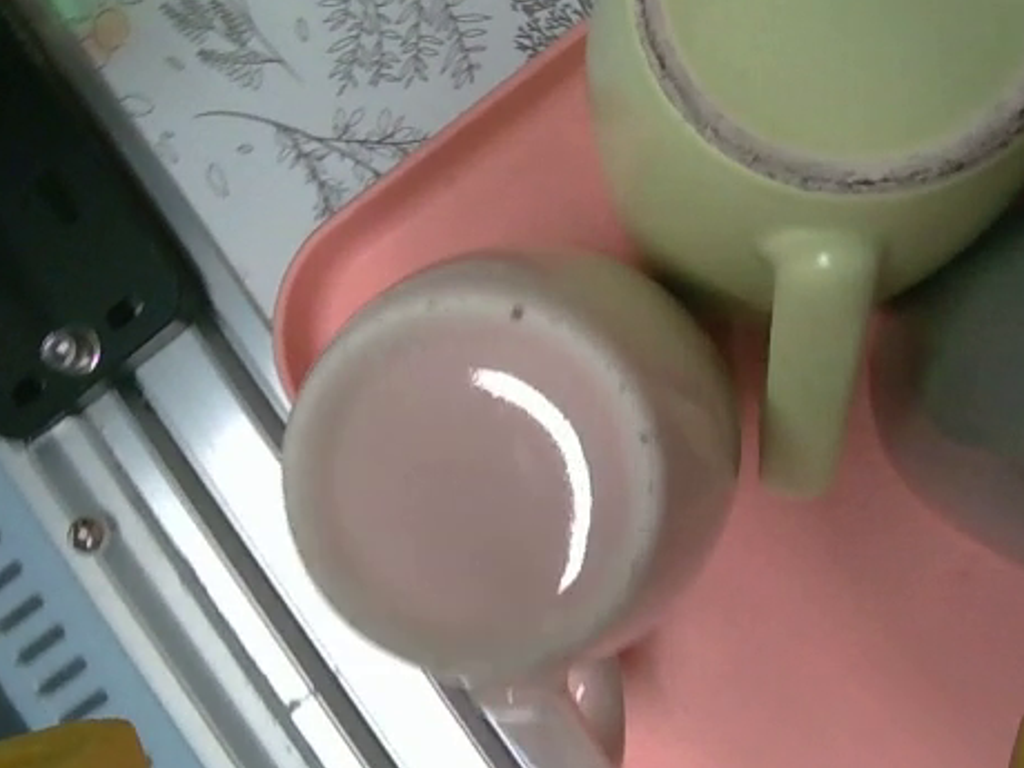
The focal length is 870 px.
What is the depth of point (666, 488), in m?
0.114
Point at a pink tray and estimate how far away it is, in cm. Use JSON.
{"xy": [826, 702], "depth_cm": 21.1}
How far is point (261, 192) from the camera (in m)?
0.227
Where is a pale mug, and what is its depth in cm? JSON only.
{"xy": [510, 453], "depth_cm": 11.5}
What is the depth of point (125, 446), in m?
0.237
